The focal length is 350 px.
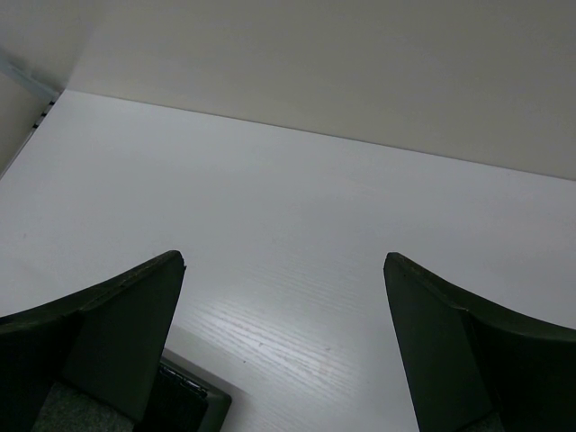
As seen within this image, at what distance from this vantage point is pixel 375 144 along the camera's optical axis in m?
0.432

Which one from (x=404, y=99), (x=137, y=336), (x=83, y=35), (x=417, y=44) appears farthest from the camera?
(x=83, y=35)

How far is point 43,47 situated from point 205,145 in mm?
316

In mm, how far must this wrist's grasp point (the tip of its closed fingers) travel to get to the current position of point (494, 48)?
226

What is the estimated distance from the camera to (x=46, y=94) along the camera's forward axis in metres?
0.748

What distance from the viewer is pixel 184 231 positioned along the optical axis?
0.470 m

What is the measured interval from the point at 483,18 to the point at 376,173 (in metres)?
0.203

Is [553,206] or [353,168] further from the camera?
[353,168]

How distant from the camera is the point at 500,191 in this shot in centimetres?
36.5

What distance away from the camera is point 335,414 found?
332 mm

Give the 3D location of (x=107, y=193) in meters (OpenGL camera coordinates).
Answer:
(-0.293, 0.032, -0.546)

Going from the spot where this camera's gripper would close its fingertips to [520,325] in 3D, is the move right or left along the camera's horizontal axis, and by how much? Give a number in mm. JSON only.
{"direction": "right", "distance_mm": 53}

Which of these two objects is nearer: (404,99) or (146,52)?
(404,99)

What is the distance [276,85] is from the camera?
1.319 feet

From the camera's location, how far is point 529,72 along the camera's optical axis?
0.842 feet

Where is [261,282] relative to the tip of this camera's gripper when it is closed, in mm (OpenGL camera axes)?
(-34, -60, -258)

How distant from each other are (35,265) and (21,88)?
40.9 centimetres

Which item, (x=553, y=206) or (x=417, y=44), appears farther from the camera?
(x=553, y=206)

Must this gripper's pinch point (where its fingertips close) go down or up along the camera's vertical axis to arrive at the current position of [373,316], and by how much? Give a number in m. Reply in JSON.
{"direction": "down", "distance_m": 0.085}

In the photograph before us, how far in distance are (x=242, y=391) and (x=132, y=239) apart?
261mm

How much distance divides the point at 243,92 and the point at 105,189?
0.281m

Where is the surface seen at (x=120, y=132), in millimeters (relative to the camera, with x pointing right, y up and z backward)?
(-298, 137, -594)

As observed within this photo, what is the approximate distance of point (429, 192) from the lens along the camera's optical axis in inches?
15.26

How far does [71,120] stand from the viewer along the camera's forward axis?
2.151 feet

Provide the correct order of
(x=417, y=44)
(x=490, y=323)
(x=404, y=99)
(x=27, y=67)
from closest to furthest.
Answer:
(x=490, y=323) → (x=417, y=44) → (x=404, y=99) → (x=27, y=67)

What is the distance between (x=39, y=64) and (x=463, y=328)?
0.804 metres

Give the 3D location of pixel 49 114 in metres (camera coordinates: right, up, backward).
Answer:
(-0.484, 0.194, -0.687)
